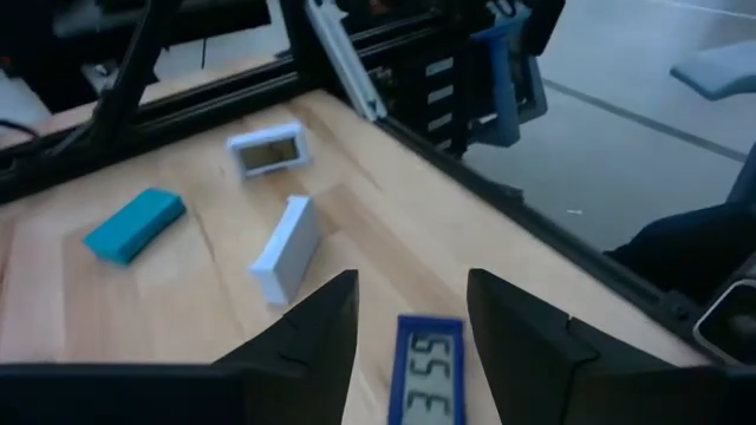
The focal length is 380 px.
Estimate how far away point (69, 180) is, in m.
0.35
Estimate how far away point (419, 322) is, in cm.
19.3
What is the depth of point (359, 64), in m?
0.38
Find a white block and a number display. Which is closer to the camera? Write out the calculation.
White block: at (286, 247), depth ≈ 21.9 cm
Number display: at (428, 377), depth ≈ 17.7 cm
Comparison: 17.7 < 21.9
Answer: number display
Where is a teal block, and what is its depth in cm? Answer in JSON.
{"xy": [134, 224], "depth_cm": 27.2}
